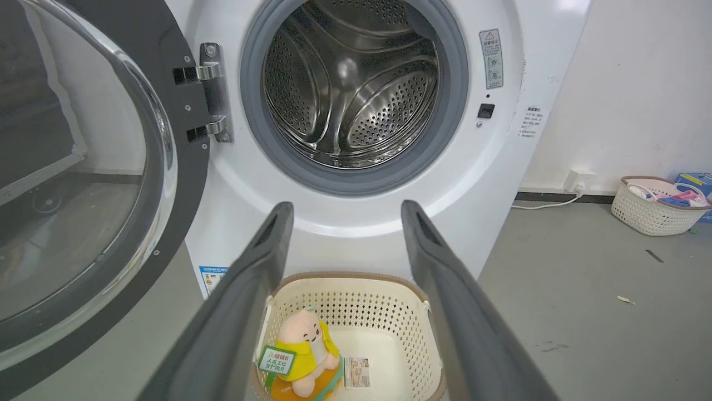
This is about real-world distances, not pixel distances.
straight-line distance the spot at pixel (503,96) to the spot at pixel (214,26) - 42.0 centimeters
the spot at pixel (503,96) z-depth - 40.7 centimeters
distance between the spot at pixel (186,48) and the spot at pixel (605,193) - 152.6 centimeters
